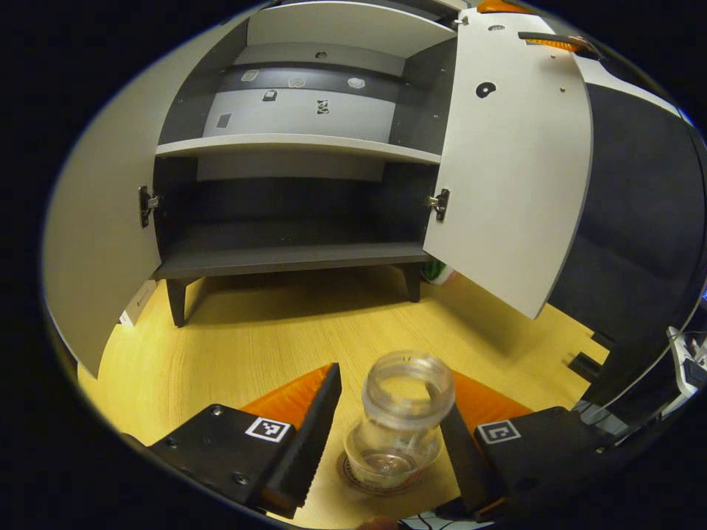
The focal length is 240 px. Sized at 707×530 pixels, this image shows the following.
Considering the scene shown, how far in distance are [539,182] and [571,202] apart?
4.9 cm

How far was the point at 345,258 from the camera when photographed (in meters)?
0.345

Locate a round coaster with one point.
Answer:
(350,480)

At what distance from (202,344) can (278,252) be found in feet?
0.684

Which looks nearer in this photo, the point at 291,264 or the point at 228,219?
the point at 291,264

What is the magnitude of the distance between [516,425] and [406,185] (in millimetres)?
473

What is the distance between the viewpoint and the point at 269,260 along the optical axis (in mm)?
316

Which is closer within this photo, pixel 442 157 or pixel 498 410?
pixel 498 410

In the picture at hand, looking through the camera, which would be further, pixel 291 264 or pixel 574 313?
pixel 574 313

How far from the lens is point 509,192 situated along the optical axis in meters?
0.228

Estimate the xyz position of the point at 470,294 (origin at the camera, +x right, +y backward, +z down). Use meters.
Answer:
(0.261, -0.475, 0.076)

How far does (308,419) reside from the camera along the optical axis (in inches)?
3.18

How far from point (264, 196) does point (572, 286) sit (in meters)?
1.178

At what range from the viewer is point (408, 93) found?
0.423 meters

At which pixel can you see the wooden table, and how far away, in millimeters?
(250, 346), 312 millimeters

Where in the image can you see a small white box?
[135, 309]

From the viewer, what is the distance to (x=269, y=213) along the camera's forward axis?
511 millimetres

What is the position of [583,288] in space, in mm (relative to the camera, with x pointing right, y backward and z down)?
(949, -622, 108)

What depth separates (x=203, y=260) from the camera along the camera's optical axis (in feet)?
0.985

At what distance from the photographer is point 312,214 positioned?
53.9cm

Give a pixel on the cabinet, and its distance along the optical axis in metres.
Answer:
(286, 254), 0.341 metres
